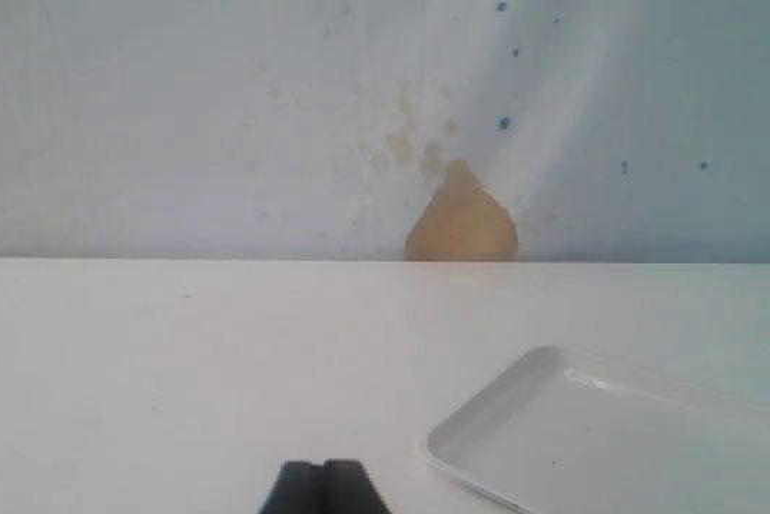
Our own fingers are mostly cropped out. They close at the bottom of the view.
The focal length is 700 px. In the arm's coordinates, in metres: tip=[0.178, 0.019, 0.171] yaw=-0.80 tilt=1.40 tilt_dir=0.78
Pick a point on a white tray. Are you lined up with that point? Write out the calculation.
White tray: pixel (614, 473)
Where the gripper would land if lowered vertically: below the picture
Offset right in the picture ≈ 0.169 m
Offset up in the picture ≈ 0.225 m
Picture right, in the arm's axes = (cos(yaw), sin(yaw)) = (cos(-0.80), sin(-0.80)) = (0.697, -0.717)
Picture up, in the arm's axes = (-sin(yaw), cos(yaw)) = (0.717, 0.697)
Move = offset right × picture right + offset up × picture up = 0.169 × (0.697, -0.717) + 0.225 × (0.717, 0.697) = (0.279, 0.036) m
Goal = tip + move = (0.178, 0.019) + (0.279, 0.036) = (0.457, 0.055) m
Length of the move = √(0.279² + 0.036²) = 0.281 m
Lined up (within 0.02 m)? 0.281 ≥ 0.02, so no
